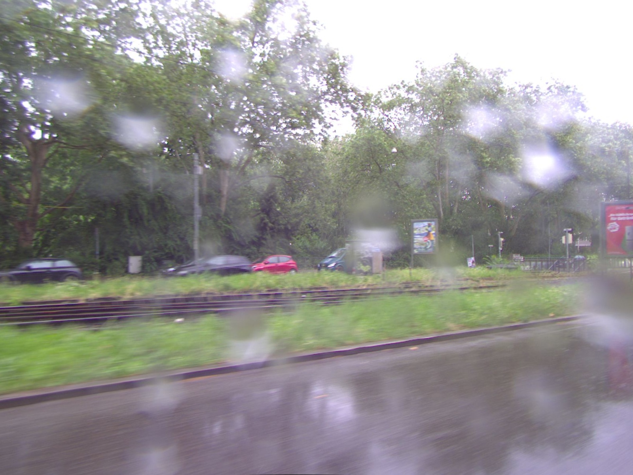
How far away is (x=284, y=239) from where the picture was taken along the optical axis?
106ft

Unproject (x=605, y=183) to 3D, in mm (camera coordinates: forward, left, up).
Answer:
(48709, -34784, 6223)

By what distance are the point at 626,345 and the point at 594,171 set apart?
34046mm

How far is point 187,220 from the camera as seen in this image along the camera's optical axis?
26757 mm

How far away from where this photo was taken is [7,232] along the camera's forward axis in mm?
21632

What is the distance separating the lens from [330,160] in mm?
44169

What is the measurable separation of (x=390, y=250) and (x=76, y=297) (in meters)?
31.7

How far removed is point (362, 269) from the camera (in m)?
19.4

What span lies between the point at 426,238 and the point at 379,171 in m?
17.3

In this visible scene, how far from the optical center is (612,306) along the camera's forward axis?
1022cm

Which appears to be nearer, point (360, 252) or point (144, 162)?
point (360, 252)

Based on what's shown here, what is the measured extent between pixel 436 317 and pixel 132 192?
2367cm

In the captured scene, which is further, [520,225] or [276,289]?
[520,225]

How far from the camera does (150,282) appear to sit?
521 inches

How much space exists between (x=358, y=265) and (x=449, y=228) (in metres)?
26.6

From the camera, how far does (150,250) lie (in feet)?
81.9

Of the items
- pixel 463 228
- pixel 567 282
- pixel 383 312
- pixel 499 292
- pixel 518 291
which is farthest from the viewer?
pixel 463 228

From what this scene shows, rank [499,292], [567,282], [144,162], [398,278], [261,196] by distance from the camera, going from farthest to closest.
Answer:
1. [261,196]
2. [144,162]
3. [398,278]
4. [567,282]
5. [499,292]

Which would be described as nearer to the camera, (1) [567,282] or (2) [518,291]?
(2) [518,291]

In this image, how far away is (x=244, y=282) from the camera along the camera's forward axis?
48.0 ft

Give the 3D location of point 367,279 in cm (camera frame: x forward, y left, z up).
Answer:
(1760, -226, -180)

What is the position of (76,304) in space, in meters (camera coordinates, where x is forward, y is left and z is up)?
(9.28, 5.90, -1.58)

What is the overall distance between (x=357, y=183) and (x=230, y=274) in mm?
33956
